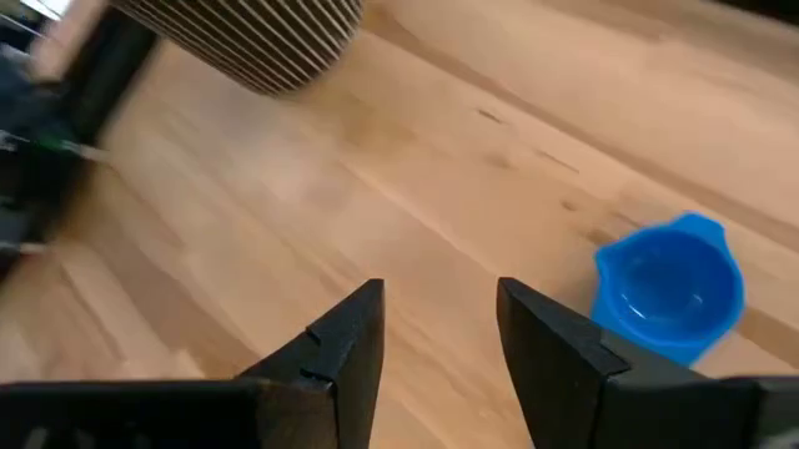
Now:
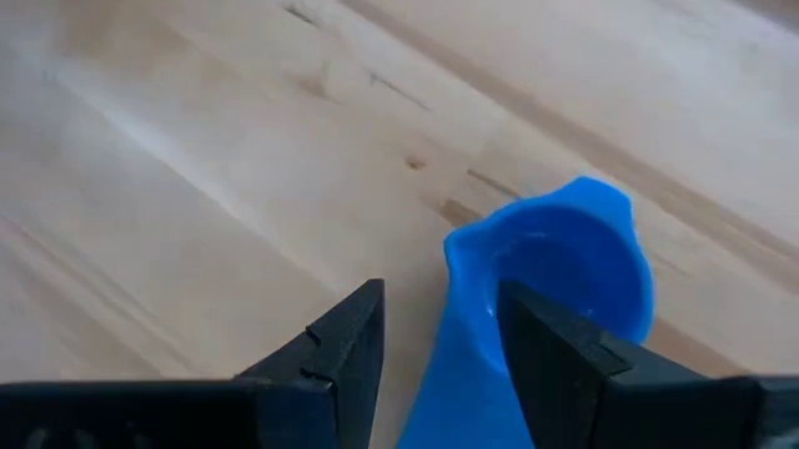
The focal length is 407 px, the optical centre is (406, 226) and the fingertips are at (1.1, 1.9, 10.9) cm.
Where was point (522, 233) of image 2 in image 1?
[646, 252]
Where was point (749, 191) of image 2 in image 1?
out of view
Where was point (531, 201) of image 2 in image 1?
[650, 229]
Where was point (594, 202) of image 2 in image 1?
[698, 229]
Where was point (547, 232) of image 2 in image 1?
[664, 250]
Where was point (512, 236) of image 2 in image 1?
[639, 253]
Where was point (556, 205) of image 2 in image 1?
[668, 231]
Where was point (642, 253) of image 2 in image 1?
[737, 263]
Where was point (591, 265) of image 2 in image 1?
[700, 271]
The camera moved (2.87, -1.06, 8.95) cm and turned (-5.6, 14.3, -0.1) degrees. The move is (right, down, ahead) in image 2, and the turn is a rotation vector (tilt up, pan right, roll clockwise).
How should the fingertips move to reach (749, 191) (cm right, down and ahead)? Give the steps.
Match in image 1: out of view, so can't triangulate
Estimated depth ≈ 12.9 cm
Right of the camera = (x − centre x) × depth ÷ focal length = (749 − 406) × 12.9 ÷ 407 = 10.9 cm
Down from the camera = (y − centre y) × depth ÷ focal length = (191 − 226) × 12.9 ÷ 407 = -1.1 cm
From the fingertips = (right, down, depth) − fingertips = (10.9, -1.1, 12.9) − (1.1, 1.9, 10.9) = (9.8, -3.0, 2.0) cm
Is that point where the fingertips would close? no
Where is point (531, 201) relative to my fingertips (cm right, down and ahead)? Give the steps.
Match in image 1: (650, 229)
Lens distortion: small
Corrected for the turn = (650, 229) rotated by (5.6, -14.3, 0.1) degrees = (528, 191)
Shift in y = 191 − 201 = -10 px
Pixels from centre = 191 − 226 = -35 px
Depth = (focal length × move down − pixels from centre × move ahead) ÷ shift = (407 × (-1.06) − (-35) × 8.95) ÷ (-10) = (-431.42 − (-313.25)) ÷ (-10) = -118.17 ÷ (-10) = 11.8 cm
Right of the camera = (x − centre x) × depth ÷ focal length = (531 − 406) × 11.8 ÷ 407 = 3.6 cm
Down from the camera = (y − centre y) × depth ÷ focal length = (201 − 226) × 11.8 ÷ 407 = -0.7 cm
From the fingertips = (right, down, depth) − fingertips = (3.6, -0.7, 11.8) − (1.1, 1.9, 10.9) = (2.5, -2.6, 0.9) cm
Is that point where the fingertips would close? no
